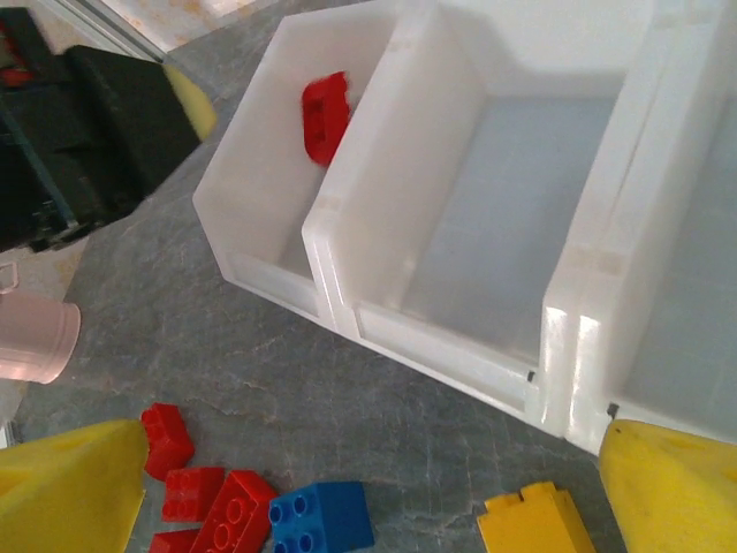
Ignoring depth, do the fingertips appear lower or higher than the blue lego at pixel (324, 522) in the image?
In the image, the fingertips appear higher than the blue lego at pixel (324, 522).
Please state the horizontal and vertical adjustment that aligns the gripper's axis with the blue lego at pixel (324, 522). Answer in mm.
You'd move 23 mm to the left and 122 mm down.
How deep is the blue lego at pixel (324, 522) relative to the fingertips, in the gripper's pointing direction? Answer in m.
Looks like 0.067 m.
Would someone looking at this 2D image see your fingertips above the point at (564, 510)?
Yes.
